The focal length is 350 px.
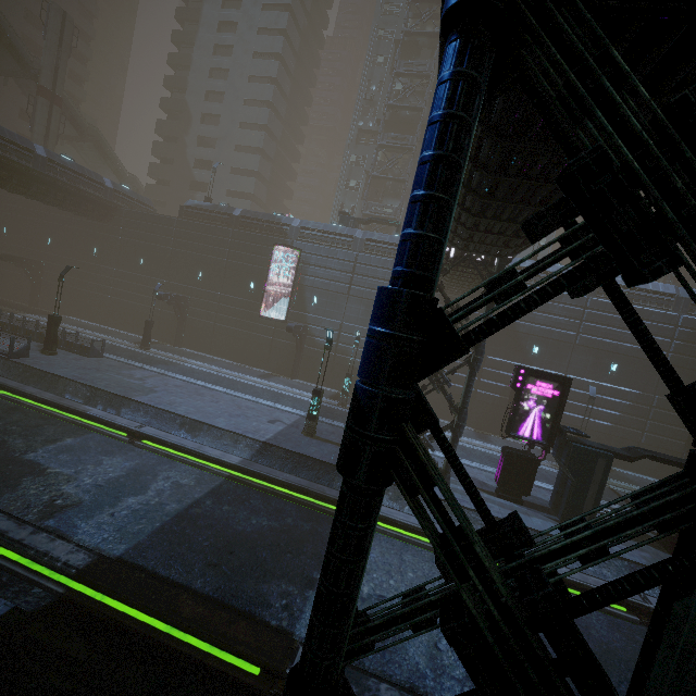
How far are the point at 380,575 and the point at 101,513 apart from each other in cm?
876

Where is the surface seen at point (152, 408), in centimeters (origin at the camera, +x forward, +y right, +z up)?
(1731, -971, -300)

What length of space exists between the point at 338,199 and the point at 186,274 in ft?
69.4

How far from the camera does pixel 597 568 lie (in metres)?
13.0

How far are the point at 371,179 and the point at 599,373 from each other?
102 feet

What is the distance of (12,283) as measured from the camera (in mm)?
38062

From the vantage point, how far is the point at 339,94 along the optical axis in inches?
2889

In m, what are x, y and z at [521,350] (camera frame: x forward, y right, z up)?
(27.23, 13.57, -0.21)

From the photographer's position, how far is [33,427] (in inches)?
580

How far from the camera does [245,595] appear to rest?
8.95m

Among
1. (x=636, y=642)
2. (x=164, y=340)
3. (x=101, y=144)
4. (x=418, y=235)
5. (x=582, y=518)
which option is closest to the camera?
(x=418, y=235)

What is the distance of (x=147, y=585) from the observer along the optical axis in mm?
7762

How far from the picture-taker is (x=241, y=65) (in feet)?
152

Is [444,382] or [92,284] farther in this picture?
[92,284]

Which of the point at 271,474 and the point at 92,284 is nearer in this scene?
the point at 271,474

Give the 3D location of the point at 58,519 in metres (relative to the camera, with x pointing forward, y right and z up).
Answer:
(10.05, -8.37, -4.95)

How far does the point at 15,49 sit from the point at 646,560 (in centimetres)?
6106

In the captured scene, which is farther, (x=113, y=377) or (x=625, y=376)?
(x=625, y=376)

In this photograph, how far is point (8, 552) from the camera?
27.3 ft

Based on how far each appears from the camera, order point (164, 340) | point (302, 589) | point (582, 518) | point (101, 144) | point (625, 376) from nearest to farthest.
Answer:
1. point (582, 518)
2. point (302, 589)
3. point (625, 376)
4. point (164, 340)
5. point (101, 144)

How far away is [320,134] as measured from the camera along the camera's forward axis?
76.8m

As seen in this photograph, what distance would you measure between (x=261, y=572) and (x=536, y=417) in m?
12.7

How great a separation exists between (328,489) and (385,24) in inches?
2097
